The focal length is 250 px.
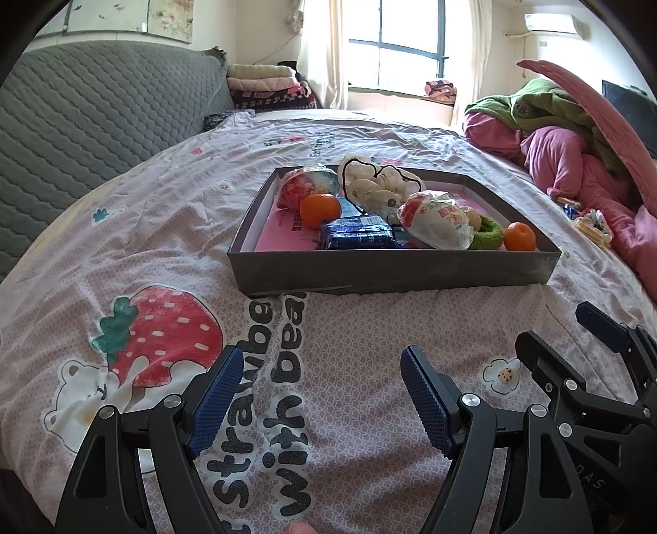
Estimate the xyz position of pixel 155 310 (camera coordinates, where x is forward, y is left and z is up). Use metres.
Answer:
(0.154, 0.123, -0.021)

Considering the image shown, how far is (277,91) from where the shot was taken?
145.4 centimetres

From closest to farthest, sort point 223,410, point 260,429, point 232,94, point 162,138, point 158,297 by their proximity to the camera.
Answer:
point 223,410 → point 260,429 → point 158,297 → point 162,138 → point 232,94

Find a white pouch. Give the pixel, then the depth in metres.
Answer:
[378, 183], 0.248 metres

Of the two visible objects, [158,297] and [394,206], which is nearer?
[158,297]

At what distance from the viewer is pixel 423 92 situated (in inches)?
84.69

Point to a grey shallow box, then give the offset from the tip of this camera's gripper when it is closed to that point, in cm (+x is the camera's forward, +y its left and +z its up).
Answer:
(390,273), offset (4.3, -4.6, 4.0)

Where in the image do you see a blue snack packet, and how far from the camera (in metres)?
(356,234), 0.182 metres

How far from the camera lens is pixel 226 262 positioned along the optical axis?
214 millimetres

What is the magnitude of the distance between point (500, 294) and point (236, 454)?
0.715 feet

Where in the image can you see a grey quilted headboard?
(95, 111)

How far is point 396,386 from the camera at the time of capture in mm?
130

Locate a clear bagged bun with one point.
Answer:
[437,220]

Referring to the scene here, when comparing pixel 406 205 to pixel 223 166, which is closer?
pixel 406 205

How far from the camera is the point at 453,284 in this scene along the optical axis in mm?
182

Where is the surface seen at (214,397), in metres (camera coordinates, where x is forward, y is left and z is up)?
(0.077, 0.039, -0.041)

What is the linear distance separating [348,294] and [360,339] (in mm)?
38

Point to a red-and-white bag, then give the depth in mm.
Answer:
[306, 187], 249 mm

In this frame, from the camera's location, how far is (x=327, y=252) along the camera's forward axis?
0.162 metres

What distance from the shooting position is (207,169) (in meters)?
0.402

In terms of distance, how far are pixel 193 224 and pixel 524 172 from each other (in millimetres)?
942

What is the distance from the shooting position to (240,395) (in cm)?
12.3
